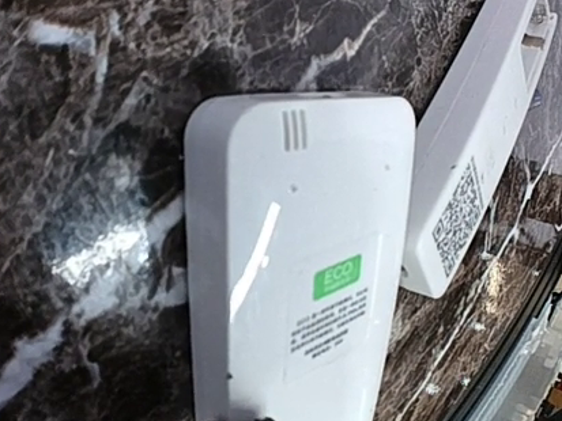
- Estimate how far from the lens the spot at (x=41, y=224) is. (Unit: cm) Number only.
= 6.8
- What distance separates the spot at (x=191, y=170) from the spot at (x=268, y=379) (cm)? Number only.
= 4.6
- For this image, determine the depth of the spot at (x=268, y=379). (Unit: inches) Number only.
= 3.6
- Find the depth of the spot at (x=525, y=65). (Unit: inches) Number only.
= 6.3
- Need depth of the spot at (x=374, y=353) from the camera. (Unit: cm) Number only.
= 11.9
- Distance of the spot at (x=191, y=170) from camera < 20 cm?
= yes
